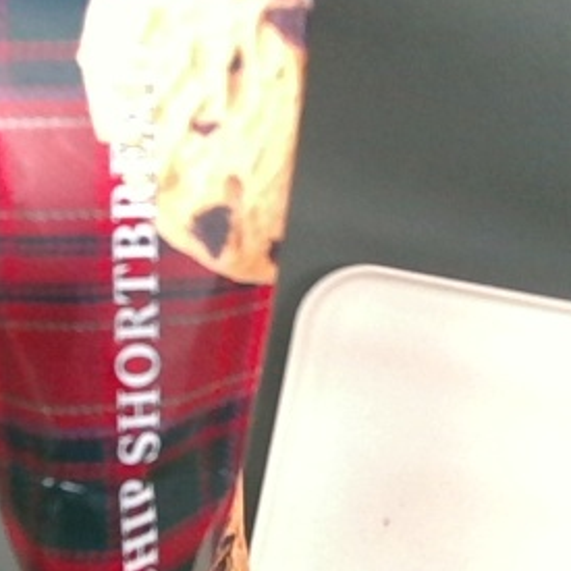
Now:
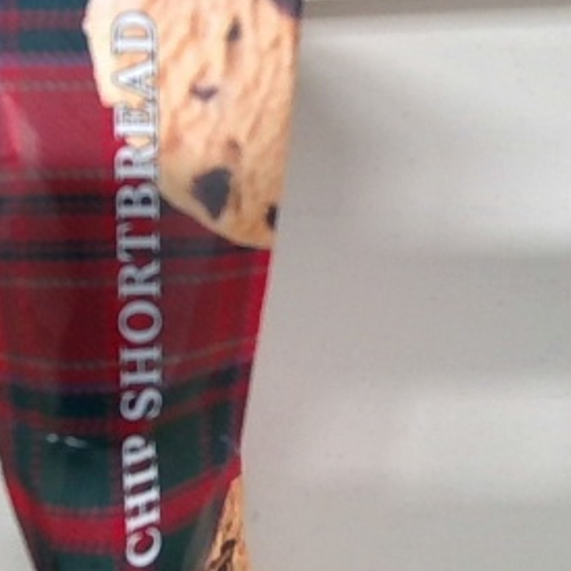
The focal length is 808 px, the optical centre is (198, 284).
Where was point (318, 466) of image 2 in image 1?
[428, 485]
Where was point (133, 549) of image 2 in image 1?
moved
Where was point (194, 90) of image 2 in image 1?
moved
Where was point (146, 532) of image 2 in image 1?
moved
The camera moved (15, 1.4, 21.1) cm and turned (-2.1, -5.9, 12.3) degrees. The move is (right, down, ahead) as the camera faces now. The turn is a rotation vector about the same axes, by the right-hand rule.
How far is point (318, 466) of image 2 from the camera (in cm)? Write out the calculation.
Same point in image 1: (428, 485)
Lens distortion: small
Without the rotation = (428, 485) rotated by (2.1, 5.9, -12.3) degrees = (554, 397)
Disparity in x = 554 - 318 = 236 px
Pixels from centre = 554 - 198 = 356 px
Depth = (focal length * move right - pixels from centre * move ahead) / disparity = (808 * 15 - 356 * 21.1) / 236 = (12120 - 7511.6) / 236 = 4608.4 / 236 = 19.5 cm
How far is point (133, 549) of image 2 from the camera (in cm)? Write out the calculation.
Same point in image 1: it moved, so can't triangulate
Depth ≈ 8.7 cm
